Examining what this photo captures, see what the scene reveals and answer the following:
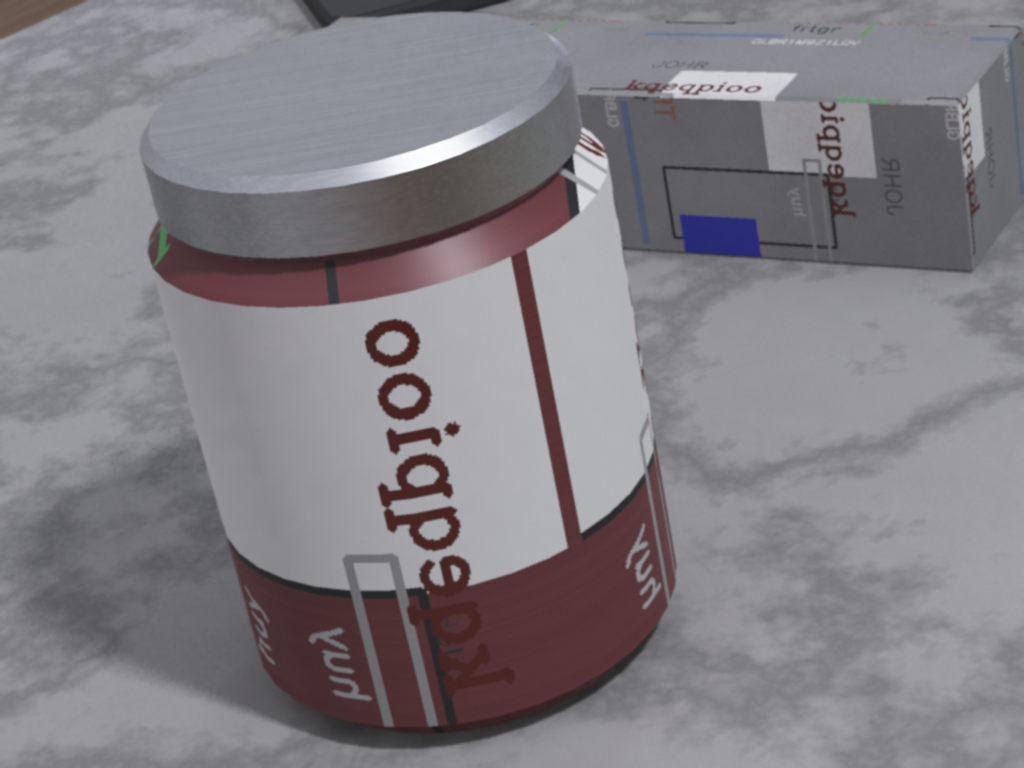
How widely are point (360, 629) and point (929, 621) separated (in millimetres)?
100

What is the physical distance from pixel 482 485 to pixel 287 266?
48mm

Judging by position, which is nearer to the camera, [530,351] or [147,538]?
[530,351]

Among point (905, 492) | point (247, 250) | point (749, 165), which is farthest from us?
point (749, 165)

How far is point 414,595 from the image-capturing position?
37.8 cm

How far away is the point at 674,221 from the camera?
547mm

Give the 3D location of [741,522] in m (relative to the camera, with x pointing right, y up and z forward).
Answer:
(0.044, -0.027, 0.441)

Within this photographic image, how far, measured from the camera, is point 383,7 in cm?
73.0

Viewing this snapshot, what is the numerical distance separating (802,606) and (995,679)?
0.042m

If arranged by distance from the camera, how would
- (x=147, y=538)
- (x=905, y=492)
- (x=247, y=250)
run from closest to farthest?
(x=247, y=250) < (x=905, y=492) < (x=147, y=538)

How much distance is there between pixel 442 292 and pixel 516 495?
39 mm

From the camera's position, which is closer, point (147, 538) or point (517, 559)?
point (517, 559)

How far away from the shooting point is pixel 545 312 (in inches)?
14.37

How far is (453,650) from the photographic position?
383 mm

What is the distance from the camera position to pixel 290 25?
75.7cm

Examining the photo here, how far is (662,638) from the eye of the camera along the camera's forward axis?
412 millimetres

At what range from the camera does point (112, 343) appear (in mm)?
564

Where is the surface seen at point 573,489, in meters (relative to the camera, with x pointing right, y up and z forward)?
(0.010, -0.017, 0.379)

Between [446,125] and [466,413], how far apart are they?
45 millimetres

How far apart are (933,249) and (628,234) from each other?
0.253 feet

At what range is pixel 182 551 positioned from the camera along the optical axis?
0.469 metres

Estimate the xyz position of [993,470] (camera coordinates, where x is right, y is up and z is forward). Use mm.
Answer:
(92, -17, 442)
